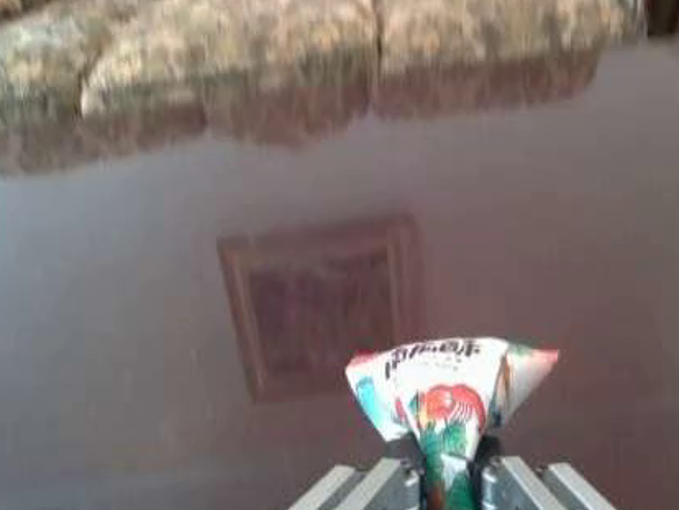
From this vantage point, how far off is pixel (248, 5) (millimetres)?
=> 1184 mm.
Find the distance between pixel (492, 109) and the camera. I need it in millimetres.
=> 570 mm.
Determine whether pixel (399, 4) is positioned at a distance of less than 600 mm from the camera.
=> No.
For this image, determine the depth of pixel (524, 163). I need it in millimetres.
=> 481 mm.
Which is the more faraway one, pixel (13, 417) or pixel (638, 104)?
=> Pixel (638, 104).
the camera and pixel (223, 409) more than 200 mm apart?
=> Yes.
In three-dimensional space, how far apart are pixel (492, 109) and pixel (13, 417) (millimetres)?
=> 470 mm.
